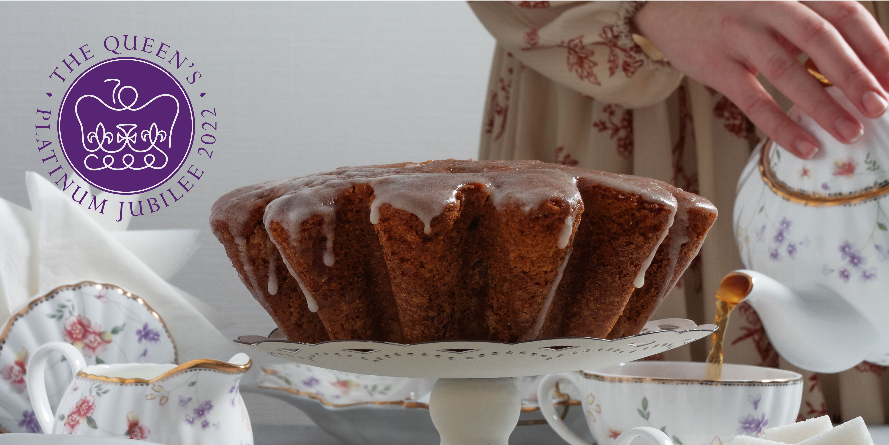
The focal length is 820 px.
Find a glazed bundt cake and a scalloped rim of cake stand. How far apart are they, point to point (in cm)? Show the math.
Glazed bundt cake: pixel (460, 248), depth: about 41.1 cm
Scalloped rim of cake stand: pixel (484, 354), depth: about 38.5 cm
Offset across the image: about 5.0 cm
Depth offset = 41.1 - 38.5 = 2.6 cm
Total distance = sqrt(offset across the image^2 + depth offset^2) = sqrt(5.0^2 + 2.6^2) = 5.6 cm
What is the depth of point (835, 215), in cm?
58.7
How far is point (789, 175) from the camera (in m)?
0.61
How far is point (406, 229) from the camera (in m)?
0.39
